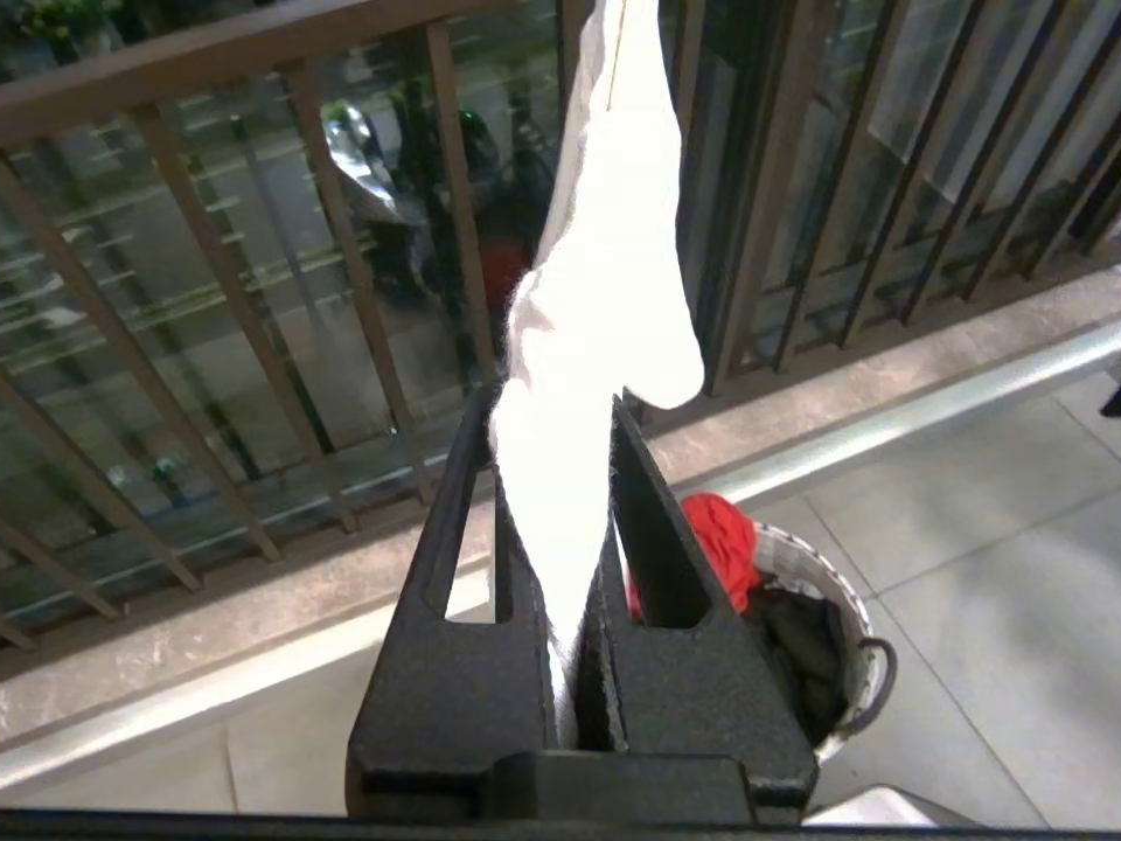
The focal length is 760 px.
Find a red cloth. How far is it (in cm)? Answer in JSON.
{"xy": [719, 523], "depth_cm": 103.3}
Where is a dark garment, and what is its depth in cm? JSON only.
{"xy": [792, 620], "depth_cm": 101.0}
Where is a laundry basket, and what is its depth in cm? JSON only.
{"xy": [786, 556], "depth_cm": 107.9}
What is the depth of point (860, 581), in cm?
137.9
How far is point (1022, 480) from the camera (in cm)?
147.4
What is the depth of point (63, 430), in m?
0.85
